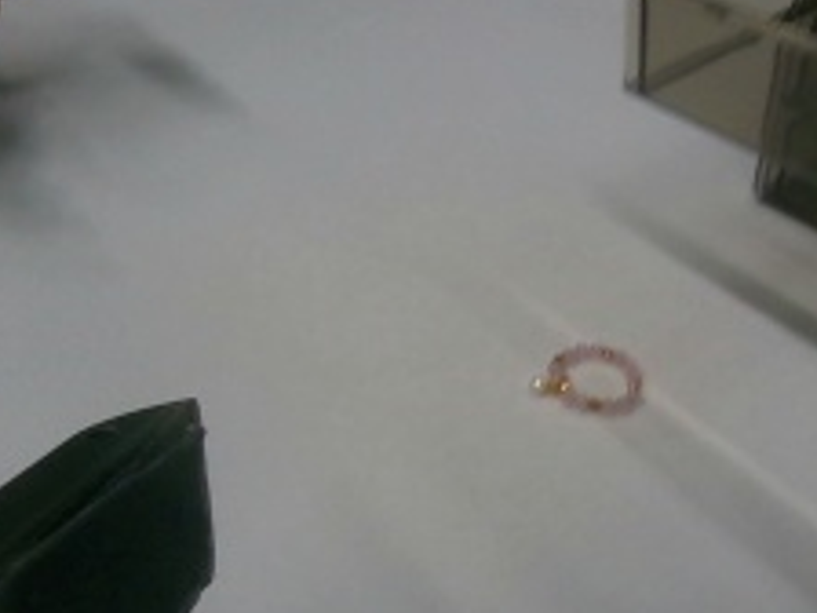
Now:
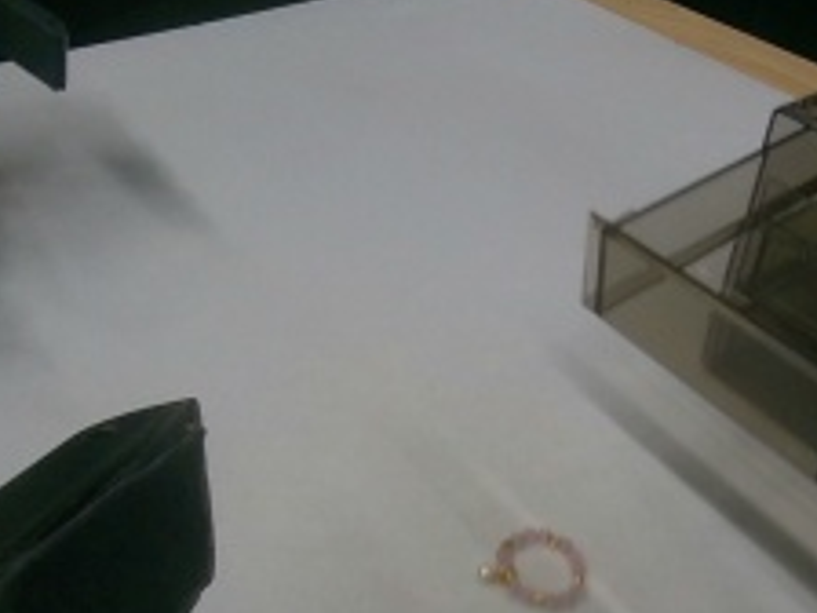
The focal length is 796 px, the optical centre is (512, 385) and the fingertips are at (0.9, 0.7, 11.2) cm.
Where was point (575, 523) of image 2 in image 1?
[628, 337]
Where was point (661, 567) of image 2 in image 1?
[722, 373]
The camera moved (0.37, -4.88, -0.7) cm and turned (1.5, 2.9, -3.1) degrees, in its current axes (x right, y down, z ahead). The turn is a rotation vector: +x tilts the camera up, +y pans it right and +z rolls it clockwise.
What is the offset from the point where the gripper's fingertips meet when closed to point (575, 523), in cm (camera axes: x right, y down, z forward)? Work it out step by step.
In image 1: (628, 337)
Lens distortion: small
Without the rotation = (628, 337) rotated by (-1.5, -2.9, 3.1) degrees = (589, 363)
Shift in y = 363 - 523 = -160 px
Pixels from centre = 363 - 385 = -22 px
Depth = (focal length * move down - pixels from centre * move ahead) / shift = (796 * (-4.88) - (-22) * (-0.7)) / (-160) = (-3884.48 - 15.4) / (-160) = -3899.88 / (-160) = 24.4 cm
Right of the camera = (x - centre x) * depth / focal length = (575 - 512) * 24.4 / 796 = 1.9 cm
Down from the camera = (y - centre y) * depth / focal length = (523 - 385) * 24.4 / 796 = 4.2 cm
From the fingertips = (right, down, depth) - fingertips = (1.9, 4.2, 24.4) - (0.9, 0.7, 11.2) = (1.0, 3.5, 13.2) cm
If I closed now, would that point be between the fingertips? no
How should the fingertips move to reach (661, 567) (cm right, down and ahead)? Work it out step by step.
In image 1: (722, 373)
Lens distortion: small
Without the rotation = (722, 373) rotated by (-1.5, -2.9, 3.1) degrees = (679, 404)
Shift in y = 404 - 567 = -163 px
Pixels from centre = 404 - 385 = 19 px
Depth = (focal length * move down - pixels from centre * move ahead) / shift = (796 * (-4.88) - 19 * (-0.7)) / (-163) = (-3884.48 - (-13.3)) / (-163) = -3871.18 / (-163) = 23.7 cm
Right of the camera = (x - centre x) * depth / focal length = (661 - 512) * 23.7 / 796 = 4.4 cm
Down from the camera = (y - centre y) * depth / focal length = (567 - 385) * 23.7 / 796 = 5.4 cm
From the fingertips = (right, down, depth) - fingertips = (4.4, 5.4, 23.7) - (0.9, 0.7, 11.2) = (3.5, 4.7, 12.5) cm
If I closed now, would that point be between the fingertips? no
